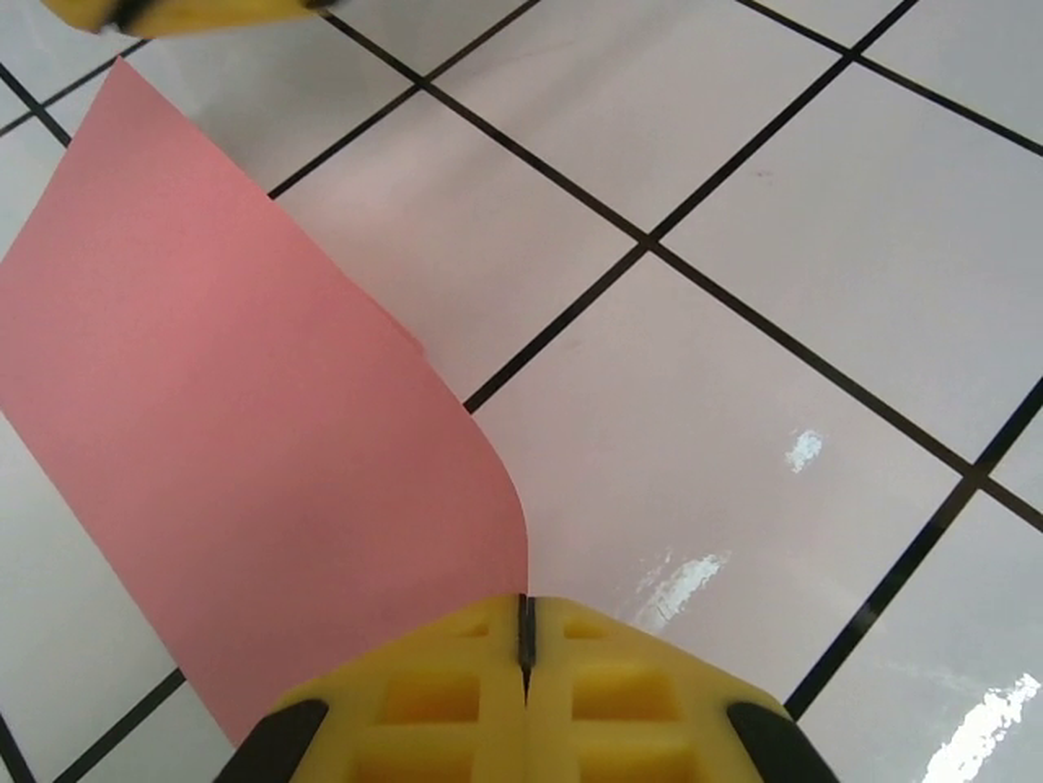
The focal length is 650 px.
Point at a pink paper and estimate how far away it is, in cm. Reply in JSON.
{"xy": [284, 485], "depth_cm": 15.1}
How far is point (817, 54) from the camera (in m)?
0.208
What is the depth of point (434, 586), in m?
0.135
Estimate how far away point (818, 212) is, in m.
0.183
